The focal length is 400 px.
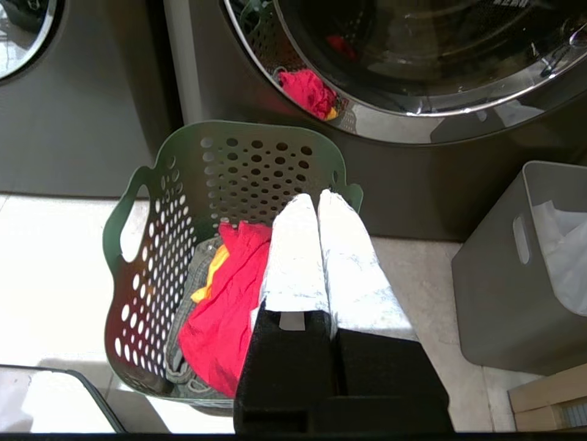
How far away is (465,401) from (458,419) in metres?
0.04

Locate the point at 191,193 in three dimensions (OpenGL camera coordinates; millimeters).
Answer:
(-178, 47, -682)

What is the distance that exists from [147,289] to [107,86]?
1.091 feet

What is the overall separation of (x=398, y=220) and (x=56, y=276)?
0.70 metres

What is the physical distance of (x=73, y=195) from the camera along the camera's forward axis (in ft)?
2.79

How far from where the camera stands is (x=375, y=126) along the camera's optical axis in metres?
0.60

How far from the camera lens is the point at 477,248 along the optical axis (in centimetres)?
75.5

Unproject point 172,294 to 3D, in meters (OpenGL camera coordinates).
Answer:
(-0.208, -0.128, -0.669)

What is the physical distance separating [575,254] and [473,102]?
0.32 m

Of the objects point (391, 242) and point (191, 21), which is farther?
point (391, 242)

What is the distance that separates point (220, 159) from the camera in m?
0.66

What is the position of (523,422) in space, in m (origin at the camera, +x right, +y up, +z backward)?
(0.403, -0.354, -0.691)

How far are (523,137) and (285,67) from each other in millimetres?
391

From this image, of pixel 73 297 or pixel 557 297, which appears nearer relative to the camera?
pixel 557 297

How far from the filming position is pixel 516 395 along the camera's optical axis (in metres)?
0.72

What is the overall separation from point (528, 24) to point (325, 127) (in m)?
0.29

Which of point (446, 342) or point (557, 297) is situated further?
point (446, 342)

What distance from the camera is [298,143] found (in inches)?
24.74

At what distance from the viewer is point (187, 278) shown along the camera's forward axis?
2.404 ft

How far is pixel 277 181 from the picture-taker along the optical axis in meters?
0.70

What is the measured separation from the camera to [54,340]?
0.69 metres
